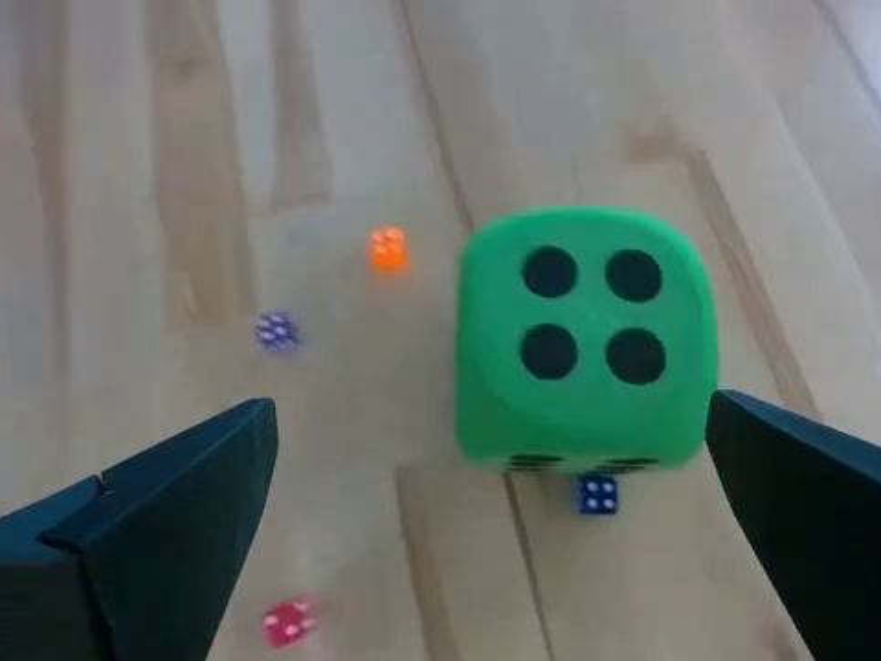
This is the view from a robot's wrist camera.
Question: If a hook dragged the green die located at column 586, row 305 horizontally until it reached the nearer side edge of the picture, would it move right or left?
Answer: right

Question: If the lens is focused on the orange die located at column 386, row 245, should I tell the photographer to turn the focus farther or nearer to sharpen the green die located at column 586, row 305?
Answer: nearer

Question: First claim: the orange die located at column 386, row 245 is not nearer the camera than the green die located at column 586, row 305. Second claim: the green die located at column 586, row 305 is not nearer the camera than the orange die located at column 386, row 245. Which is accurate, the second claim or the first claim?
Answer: the first claim

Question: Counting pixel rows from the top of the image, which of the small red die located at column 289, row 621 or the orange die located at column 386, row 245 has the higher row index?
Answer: the small red die

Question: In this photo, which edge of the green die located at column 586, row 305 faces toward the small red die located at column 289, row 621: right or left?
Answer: left

